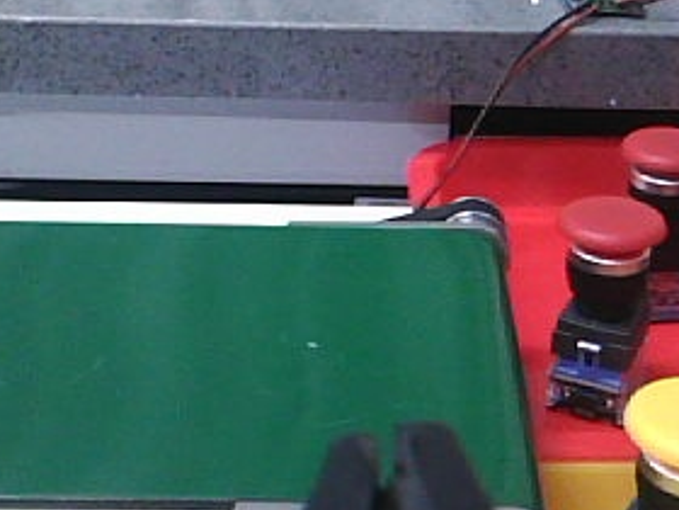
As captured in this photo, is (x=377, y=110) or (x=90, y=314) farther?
(x=377, y=110)

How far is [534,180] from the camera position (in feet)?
1.917

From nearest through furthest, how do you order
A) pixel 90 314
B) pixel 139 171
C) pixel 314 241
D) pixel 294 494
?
pixel 294 494
pixel 90 314
pixel 314 241
pixel 139 171

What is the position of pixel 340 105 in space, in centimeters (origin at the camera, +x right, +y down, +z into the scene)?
(0.1, -7.3, 57.8)

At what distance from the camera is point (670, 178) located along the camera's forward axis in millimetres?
459

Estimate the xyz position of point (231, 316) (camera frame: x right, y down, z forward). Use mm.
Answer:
(-33, 19, 374)

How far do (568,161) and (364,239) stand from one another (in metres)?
0.197

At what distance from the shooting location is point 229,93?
22.46 inches

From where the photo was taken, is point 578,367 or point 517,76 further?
point 517,76

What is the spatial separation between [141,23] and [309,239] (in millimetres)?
192

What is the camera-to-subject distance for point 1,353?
1.166ft

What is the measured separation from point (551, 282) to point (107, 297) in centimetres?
22.0

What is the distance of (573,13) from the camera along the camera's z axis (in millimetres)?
550

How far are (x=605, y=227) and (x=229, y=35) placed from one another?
22.8cm

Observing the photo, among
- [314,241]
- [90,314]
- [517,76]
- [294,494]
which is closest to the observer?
[294,494]

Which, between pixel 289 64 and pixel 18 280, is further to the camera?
pixel 289 64

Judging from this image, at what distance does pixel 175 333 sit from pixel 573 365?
148mm

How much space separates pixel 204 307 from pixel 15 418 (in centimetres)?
7.3

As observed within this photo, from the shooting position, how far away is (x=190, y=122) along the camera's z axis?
0.591 meters

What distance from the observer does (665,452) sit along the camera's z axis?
11.79 inches

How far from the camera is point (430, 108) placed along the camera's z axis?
1.894ft

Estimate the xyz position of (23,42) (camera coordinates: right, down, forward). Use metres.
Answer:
(-0.149, -0.100, 0.564)

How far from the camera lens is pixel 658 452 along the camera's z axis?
0.301 metres
